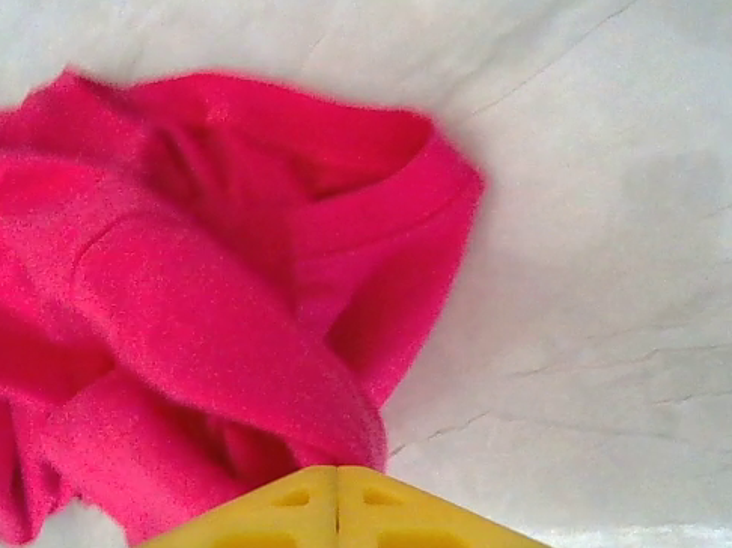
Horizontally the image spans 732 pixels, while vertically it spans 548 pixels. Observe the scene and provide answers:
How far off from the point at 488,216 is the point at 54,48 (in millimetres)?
253

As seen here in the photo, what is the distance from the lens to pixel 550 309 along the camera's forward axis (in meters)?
0.217

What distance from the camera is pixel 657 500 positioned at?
20.9 cm

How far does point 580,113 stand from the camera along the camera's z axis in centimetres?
20.5

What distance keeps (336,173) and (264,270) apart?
48mm

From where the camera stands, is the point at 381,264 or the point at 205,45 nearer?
the point at 381,264

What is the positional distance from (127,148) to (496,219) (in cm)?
15.9

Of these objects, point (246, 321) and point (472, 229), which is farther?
point (472, 229)

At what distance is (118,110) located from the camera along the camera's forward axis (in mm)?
260

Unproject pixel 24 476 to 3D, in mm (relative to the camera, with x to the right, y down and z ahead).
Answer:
(-186, 110, 308)

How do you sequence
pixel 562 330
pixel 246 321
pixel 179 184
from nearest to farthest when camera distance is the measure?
pixel 246 321, pixel 562 330, pixel 179 184

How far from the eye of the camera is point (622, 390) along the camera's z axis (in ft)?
0.688

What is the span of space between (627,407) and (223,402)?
0.453 feet

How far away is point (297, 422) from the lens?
0.157 meters

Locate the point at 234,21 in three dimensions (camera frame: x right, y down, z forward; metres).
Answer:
(-0.059, -0.112, 0.259)

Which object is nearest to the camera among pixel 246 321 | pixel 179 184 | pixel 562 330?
pixel 246 321

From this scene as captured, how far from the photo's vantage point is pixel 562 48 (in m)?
0.205

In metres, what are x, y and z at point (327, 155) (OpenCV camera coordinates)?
(-0.016, -0.047, 0.237)

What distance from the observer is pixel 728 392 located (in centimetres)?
19.6

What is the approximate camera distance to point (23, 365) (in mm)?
264

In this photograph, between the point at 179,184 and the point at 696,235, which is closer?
the point at 696,235

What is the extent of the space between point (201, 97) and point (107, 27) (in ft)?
0.280
